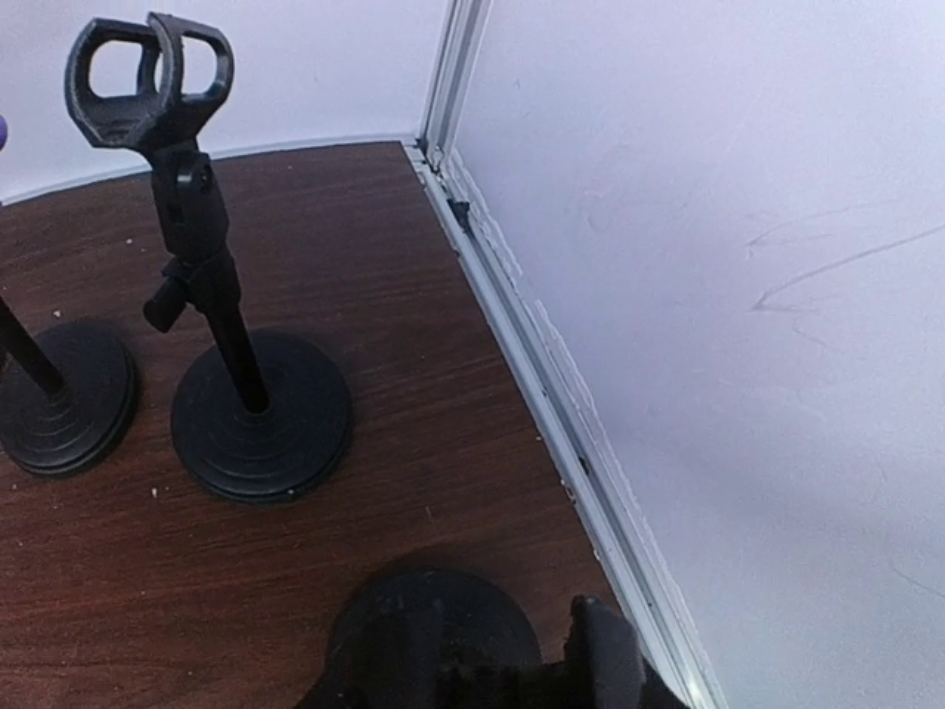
> Distance of the short black stand at (67, 392) from the lens (cm)?
around 24.1 cm
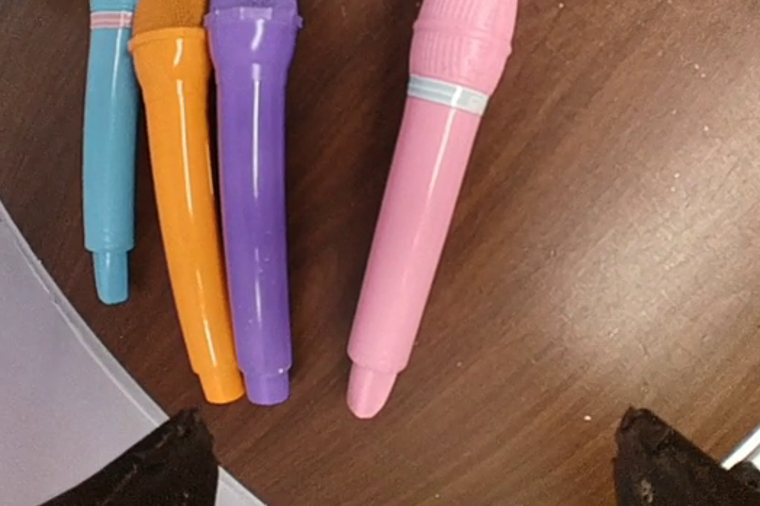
> Distance of the pink microphone at (463, 31) from the lens (cm)?
around 19.7 cm
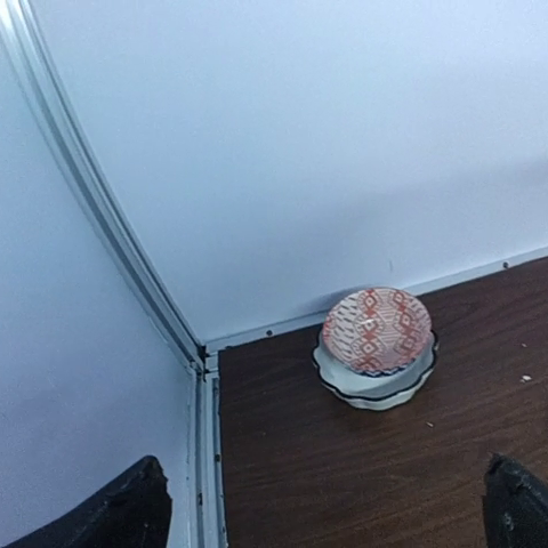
> Distance of the smaller patterned bowl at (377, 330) from the lens (cm)?
around 46.1 cm
